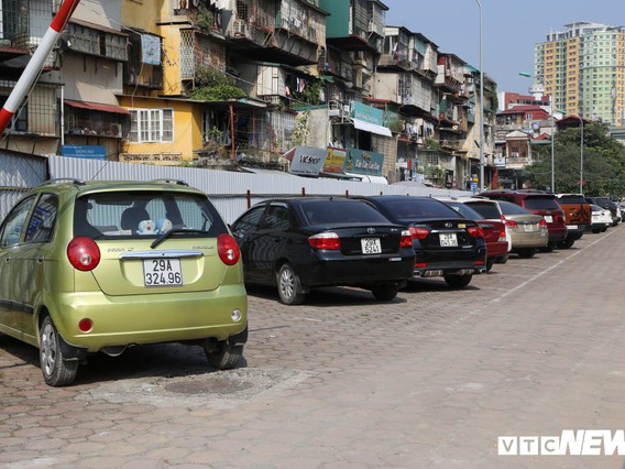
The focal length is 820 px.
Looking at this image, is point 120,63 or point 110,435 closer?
point 110,435

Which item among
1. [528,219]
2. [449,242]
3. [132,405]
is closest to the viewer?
[132,405]

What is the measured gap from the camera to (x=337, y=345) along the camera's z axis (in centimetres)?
892

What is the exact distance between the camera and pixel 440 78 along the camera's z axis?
74.6 m

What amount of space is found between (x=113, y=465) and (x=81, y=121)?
26817 millimetres

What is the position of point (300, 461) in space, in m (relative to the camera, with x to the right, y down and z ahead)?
(-0.07, 1.33, 4.79)

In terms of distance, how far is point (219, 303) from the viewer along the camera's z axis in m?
6.98

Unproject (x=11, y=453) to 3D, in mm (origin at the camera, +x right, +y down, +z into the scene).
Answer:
(-1850, 1343, 5042)

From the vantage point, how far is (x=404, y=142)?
6488cm

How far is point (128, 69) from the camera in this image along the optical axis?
3297 centimetres

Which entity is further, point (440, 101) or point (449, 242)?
point (440, 101)

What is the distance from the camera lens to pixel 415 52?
67.1m

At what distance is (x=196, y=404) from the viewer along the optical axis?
6187mm

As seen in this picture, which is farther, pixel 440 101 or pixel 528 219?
pixel 440 101

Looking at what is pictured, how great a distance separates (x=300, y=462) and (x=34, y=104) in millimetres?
25416

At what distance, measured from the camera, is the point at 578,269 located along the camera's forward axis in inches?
778

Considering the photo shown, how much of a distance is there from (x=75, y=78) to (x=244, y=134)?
9.65 m

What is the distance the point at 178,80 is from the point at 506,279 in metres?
21.0

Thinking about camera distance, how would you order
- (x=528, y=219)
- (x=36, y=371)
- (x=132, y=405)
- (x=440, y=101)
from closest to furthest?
(x=132, y=405)
(x=36, y=371)
(x=528, y=219)
(x=440, y=101)

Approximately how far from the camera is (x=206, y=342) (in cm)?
731

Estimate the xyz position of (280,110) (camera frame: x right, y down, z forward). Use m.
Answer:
(-1.58, -6.01, 39.73)

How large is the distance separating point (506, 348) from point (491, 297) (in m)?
5.07

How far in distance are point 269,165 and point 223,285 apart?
31128mm
